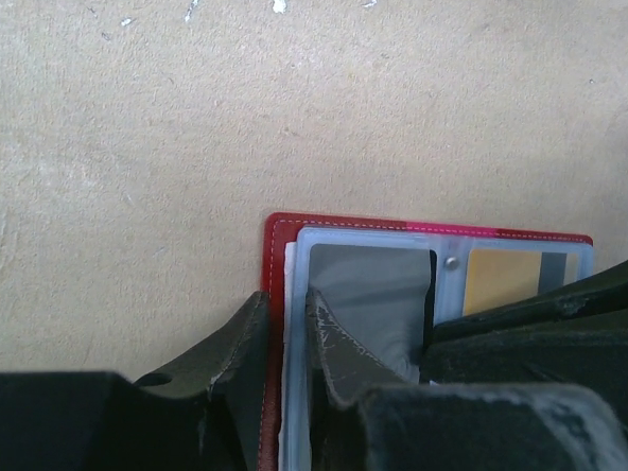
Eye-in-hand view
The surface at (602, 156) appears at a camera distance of 20.2 cm.
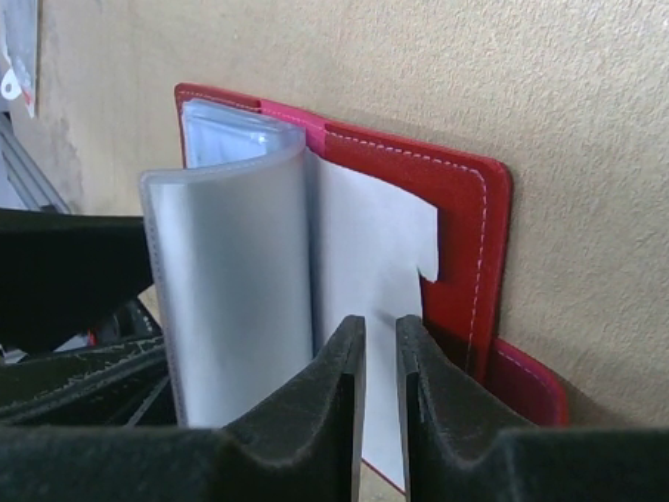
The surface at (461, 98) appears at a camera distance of 12.4 cm.
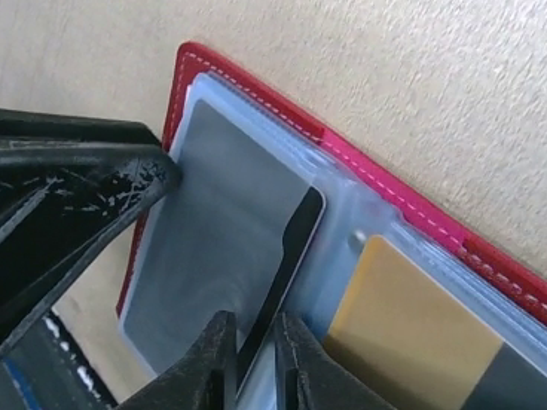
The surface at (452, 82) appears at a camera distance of 11.5 cm.
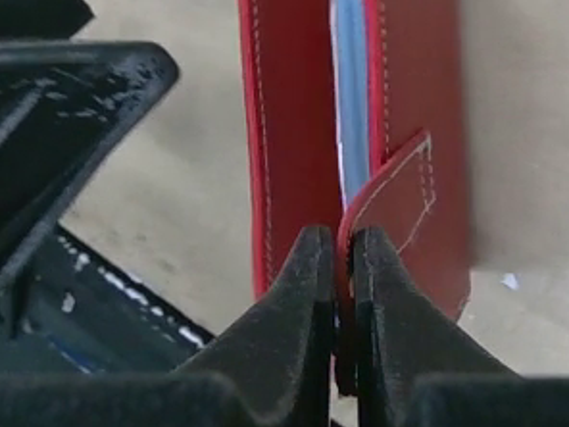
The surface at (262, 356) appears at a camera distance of 8.5 cm.
